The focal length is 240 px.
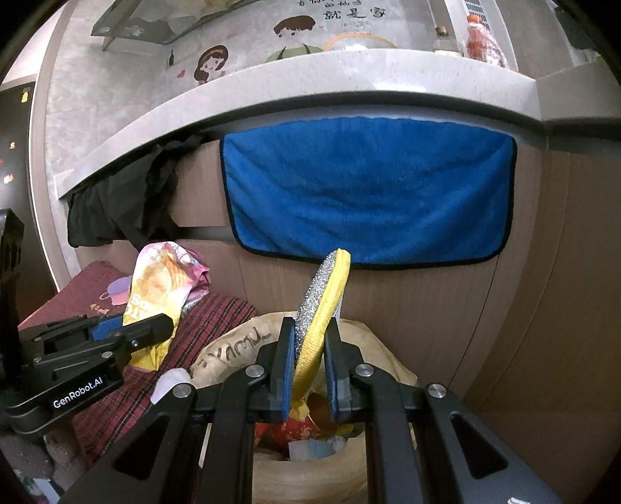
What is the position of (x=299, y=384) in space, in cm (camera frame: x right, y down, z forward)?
(-0.5, 5.8, 10.2)

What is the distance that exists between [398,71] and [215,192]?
11.13 inches

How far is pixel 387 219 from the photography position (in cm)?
24.9

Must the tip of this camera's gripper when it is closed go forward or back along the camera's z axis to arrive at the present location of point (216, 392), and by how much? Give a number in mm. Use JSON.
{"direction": "back", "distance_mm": 61}

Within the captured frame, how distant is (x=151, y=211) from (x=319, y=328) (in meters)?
0.350

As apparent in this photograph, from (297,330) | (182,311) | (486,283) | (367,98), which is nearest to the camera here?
(297,330)

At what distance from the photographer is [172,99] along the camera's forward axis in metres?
0.242

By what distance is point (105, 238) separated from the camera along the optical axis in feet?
1.513

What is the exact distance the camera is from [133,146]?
0.296m

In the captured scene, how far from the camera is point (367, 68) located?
17.4 centimetres

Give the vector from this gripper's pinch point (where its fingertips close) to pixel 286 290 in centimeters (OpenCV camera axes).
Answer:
(-3.4, 0.4, 21.6)

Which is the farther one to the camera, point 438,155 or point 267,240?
point 267,240

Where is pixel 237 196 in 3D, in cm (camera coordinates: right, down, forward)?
(-9.0, -8.4, 28.6)

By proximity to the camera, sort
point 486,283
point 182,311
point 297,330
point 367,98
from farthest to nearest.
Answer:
point 486,283 → point 367,98 → point 182,311 → point 297,330

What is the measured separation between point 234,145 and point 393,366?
32.4 cm

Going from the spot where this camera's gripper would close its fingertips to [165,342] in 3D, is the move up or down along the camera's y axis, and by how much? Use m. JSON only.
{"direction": "down", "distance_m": 0.023}

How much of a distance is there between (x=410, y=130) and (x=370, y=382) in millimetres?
235

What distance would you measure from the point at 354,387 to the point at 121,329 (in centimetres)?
13.9

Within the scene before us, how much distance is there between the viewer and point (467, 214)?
216mm

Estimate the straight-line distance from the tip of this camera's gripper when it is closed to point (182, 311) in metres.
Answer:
0.106

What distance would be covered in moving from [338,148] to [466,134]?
0.469ft

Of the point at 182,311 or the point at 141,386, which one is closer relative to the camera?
the point at 182,311

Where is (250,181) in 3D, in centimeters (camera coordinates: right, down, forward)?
(-7.1, -9.9, 27.5)

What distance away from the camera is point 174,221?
0.363 metres

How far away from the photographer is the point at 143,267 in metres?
0.152

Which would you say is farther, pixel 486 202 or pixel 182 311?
pixel 486 202

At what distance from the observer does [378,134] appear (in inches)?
8.42
